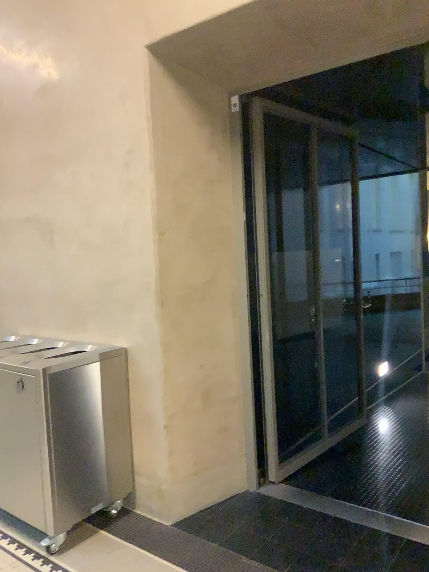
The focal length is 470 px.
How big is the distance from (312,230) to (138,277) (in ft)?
4.68

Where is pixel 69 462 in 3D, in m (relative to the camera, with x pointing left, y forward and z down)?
(0.77, 2.52, 0.97)

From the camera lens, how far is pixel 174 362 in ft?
9.04

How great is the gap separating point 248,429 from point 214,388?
37cm

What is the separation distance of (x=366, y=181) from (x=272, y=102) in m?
1.29

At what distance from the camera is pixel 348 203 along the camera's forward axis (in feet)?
13.1

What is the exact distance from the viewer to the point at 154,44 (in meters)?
2.54

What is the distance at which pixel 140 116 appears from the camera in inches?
103

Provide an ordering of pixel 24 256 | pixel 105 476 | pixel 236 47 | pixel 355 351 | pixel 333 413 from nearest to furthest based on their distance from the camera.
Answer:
1. pixel 236 47
2. pixel 105 476
3. pixel 24 256
4. pixel 333 413
5. pixel 355 351

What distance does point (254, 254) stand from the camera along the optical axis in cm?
307

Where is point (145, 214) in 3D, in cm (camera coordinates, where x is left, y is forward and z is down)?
(38, 263, -36)

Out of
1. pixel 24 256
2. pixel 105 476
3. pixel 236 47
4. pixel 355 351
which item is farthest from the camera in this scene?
pixel 355 351

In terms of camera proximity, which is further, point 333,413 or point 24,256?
point 333,413

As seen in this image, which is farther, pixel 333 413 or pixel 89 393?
pixel 333 413

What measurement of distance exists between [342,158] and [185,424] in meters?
2.51

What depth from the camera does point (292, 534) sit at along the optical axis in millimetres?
2572

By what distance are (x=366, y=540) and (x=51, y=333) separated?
231 cm

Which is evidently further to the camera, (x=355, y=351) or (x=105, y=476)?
(x=355, y=351)

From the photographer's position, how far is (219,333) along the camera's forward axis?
2965mm

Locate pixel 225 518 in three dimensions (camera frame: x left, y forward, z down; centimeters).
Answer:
(-7, 274, 138)

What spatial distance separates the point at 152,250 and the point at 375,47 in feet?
5.05

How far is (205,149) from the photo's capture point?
2869 millimetres

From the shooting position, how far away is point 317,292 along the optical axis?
3564mm
